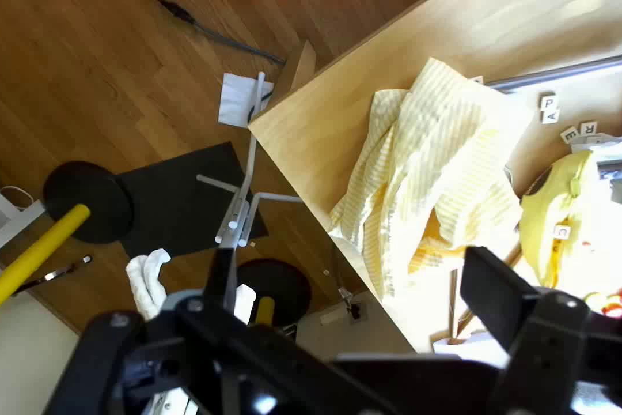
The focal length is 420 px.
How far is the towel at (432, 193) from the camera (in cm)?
58.8
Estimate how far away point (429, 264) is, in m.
0.628
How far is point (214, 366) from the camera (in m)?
0.100
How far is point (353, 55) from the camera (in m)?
0.565
